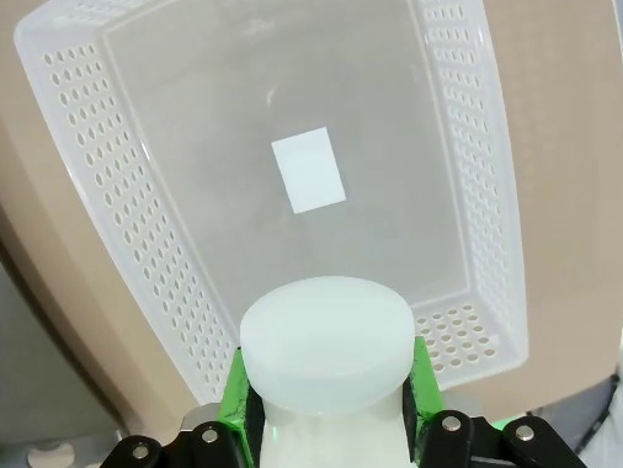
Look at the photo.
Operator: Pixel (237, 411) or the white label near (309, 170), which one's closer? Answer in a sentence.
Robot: From the camera's viewpoint, the closer of the white label near (309, 170) and pixel (237, 411) is pixel (237, 411).
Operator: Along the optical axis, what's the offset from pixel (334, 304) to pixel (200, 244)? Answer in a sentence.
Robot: The extra depth of pixel (200, 244) over pixel (334, 304) is 16.4 cm.
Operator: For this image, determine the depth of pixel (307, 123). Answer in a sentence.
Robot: The depth of pixel (307, 123) is 27.2 cm.
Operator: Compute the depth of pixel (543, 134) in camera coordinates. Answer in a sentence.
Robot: From the viewpoint of this photo, pixel (543, 134) is 27.7 cm away.
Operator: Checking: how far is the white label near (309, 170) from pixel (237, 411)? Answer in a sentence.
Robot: The actual distance between the white label near (309, 170) and pixel (237, 411) is close to 19.4 cm.
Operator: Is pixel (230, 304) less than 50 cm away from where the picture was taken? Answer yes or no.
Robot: yes
